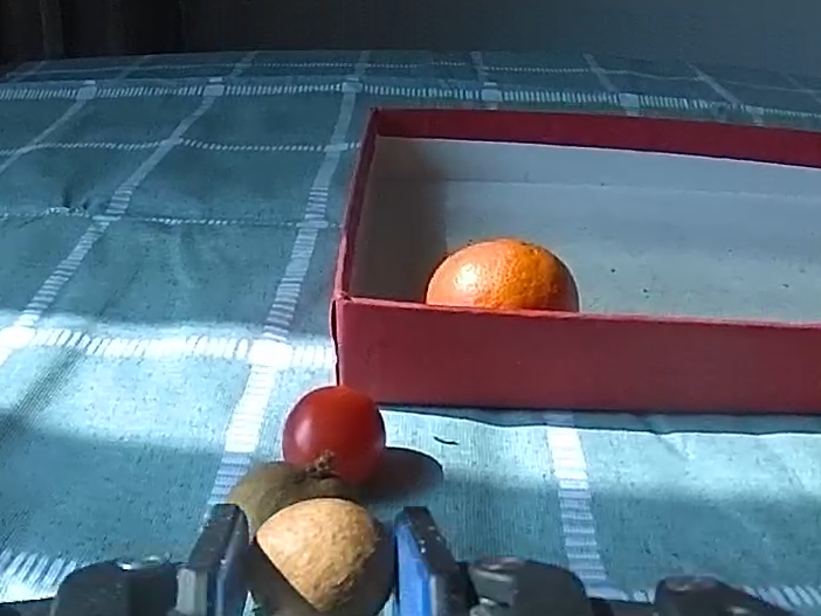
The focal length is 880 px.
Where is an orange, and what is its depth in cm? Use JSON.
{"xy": [487, 275], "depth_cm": 23.8}
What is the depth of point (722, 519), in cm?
20.1
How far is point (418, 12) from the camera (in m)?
1.231
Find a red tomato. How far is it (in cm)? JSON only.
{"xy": [331, 422], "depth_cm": 21.2}
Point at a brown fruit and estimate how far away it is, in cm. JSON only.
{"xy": [324, 554], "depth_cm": 13.7}
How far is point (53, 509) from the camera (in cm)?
20.9
